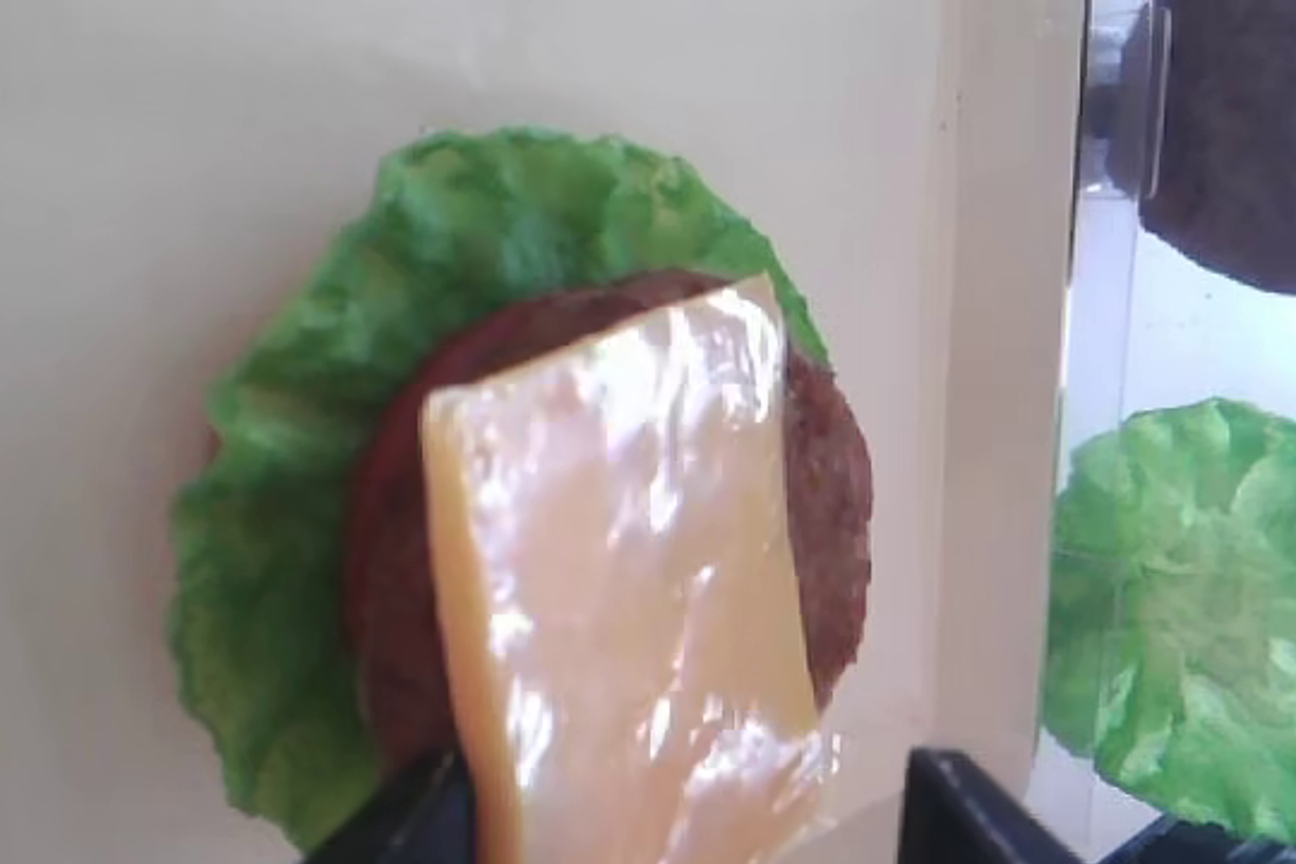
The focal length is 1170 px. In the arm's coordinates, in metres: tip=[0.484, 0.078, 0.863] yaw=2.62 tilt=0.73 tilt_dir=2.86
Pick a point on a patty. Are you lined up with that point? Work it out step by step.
Patty: at (387, 582)
Spot straight below the gripper: (630, 762)
Error right in the image ≈ -0.010 m
Error up in the image ≈ 0.016 m
Image right, in the arm's axes = (cos(yaw), sin(yaw)) = (cos(2.62), sin(2.62)) = (-0.867, 0.498)
Image up, in the arm's axes = (-sin(yaw), cos(yaw)) = (-0.498, -0.867)
Move = error right * image right + error up * image up = -0.010 * (-0.867, 0.498) + 0.016 * (-0.498, -0.867) = (0.001, -0.019) m
New position = tip + move = (0.484, 0.078) + (0.001, -0.019) = (0.485, 0.059) m
Length of the move = sqrt(0.001^2 + (-0.019)^2) = 0.019 m
Lined up (within 0.02 m)? 0.019 < 0.02, so yes
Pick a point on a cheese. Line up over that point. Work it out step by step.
Cheese: at (649, 757)
Spot straight below the gripper: (630, 762)
Error right in the image ≈ 0.004 m
Error up in the image ≈ 0.000 m
Image right, in the arm's axes = (cos(yaw), sin(yaw)) = (cos(2.62), sin(2.62)) = (-0.867, 0.498)
Image up, in the arm's axes = (-sin(yaw), cos(yaw)) = (-0.498, -0.867)
Move = error right * image right + error up * image up = 0.004 * (-0.867, 0.498) + 0.000 * (-0.498, -0.867) = (-0.003, 0.002) m
New position = tip + move = (0.484, 0.078) + (-0.003, 0.002) = (0.481, 0.080) m
Length of the move = sqrt((-0.003)^2 + 0.002^2) = 0.004 m
Lined up before moving (within 0.02 m)? 0.004 < 0.02, so yes
